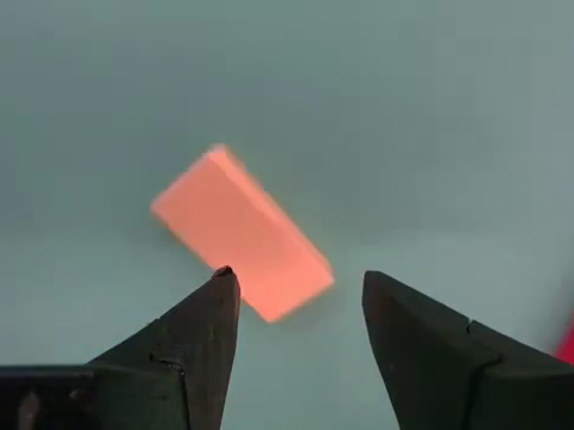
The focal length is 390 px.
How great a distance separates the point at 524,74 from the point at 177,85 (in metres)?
0.11

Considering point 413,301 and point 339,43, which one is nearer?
point 413,301

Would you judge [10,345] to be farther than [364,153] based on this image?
Yes

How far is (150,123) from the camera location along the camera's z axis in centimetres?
12.9

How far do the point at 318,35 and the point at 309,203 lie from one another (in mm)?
56

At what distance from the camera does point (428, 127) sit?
5.16 inches

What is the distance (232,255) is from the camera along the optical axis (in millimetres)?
138

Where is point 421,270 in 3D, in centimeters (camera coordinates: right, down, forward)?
(5.2, 2.2, 15.3)

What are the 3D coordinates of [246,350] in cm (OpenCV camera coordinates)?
(-1.8, 6.0, 16.8)

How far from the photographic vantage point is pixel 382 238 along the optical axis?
0.15 meters

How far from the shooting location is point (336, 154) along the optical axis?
5.29 inches

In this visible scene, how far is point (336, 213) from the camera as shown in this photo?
143 millimetres

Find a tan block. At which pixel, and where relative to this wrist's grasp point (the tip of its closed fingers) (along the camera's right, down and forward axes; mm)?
(242, 233), offset (-21, -13, 28)

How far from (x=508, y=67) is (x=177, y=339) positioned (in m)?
0.13

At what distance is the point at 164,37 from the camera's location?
0.390ft

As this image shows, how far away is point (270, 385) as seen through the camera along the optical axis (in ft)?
0.58

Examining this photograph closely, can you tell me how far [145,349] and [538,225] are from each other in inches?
5.67
